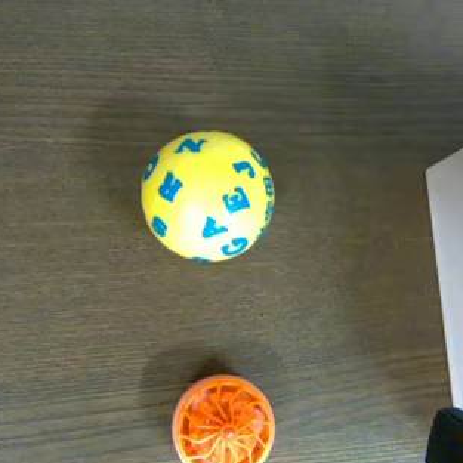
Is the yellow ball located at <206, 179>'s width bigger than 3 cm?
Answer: Yes
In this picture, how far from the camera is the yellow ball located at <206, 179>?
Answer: Roughly 21.6 cm from the viewpoint.
